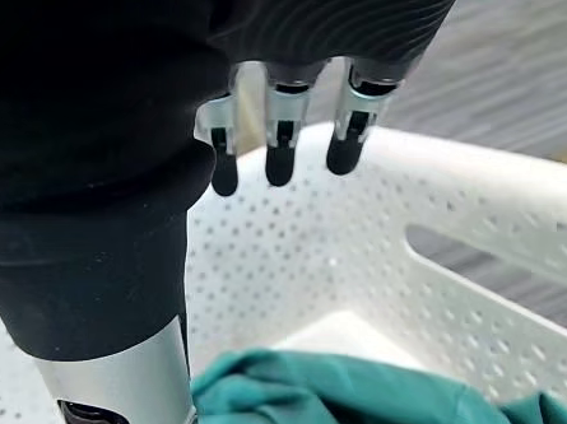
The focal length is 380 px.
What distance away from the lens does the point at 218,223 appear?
28.4 centimetres

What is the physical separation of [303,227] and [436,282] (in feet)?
0.36

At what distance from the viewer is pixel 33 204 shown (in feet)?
0.19

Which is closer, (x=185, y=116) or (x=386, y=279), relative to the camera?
(x=185, y=116)

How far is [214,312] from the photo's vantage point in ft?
0.99

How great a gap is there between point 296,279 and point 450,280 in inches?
4.99

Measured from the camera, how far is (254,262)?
0.31 metres

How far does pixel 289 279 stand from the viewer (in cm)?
32.8

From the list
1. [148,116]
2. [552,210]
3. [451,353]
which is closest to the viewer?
[148,116]

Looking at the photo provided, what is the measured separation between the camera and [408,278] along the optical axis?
286 mm

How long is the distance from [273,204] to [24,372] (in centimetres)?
20.8

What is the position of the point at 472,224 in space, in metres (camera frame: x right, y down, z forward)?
(0.110, 0.008, 0.227)

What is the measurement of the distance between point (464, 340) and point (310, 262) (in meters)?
0.13

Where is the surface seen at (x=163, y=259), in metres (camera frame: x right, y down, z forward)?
(-0.024, 0.009, 0.075)

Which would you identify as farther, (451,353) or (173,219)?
(451,353)

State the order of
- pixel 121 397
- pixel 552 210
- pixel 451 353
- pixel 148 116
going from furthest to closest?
pixel 451 353, pixel 552 210, pixel 121 397, pixel 148 116

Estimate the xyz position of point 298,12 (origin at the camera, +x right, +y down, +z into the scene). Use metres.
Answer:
(0.003, -0.040, 0.081)

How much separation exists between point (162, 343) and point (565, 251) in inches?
7.85

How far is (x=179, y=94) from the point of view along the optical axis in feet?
0.20

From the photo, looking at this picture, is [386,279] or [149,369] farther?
[386,279]

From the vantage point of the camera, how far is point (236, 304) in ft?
1.01

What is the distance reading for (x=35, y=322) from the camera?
70mm

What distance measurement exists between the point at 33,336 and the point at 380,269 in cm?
27.1
